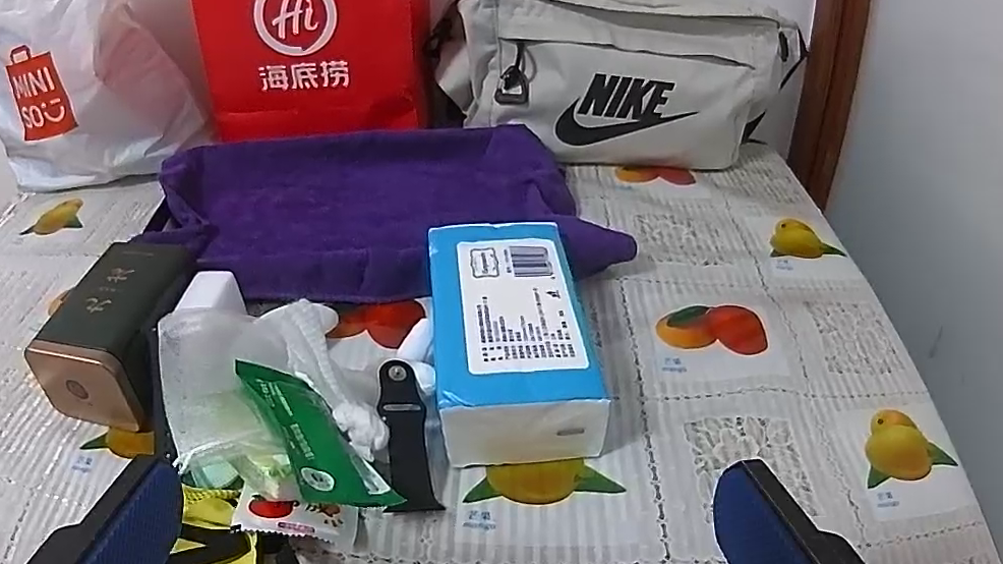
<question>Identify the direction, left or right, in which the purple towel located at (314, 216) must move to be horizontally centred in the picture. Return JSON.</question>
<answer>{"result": "right"}</answer>
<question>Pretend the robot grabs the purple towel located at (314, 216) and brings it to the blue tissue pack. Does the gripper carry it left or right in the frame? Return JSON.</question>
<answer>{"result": "right"}</answer>
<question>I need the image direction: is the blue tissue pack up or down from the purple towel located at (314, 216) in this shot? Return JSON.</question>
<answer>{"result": "down"}</answer>
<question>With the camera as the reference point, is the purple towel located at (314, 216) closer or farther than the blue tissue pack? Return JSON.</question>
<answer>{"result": "farther"}</answer>
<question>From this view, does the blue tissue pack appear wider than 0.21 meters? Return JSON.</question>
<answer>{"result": false}</answer>
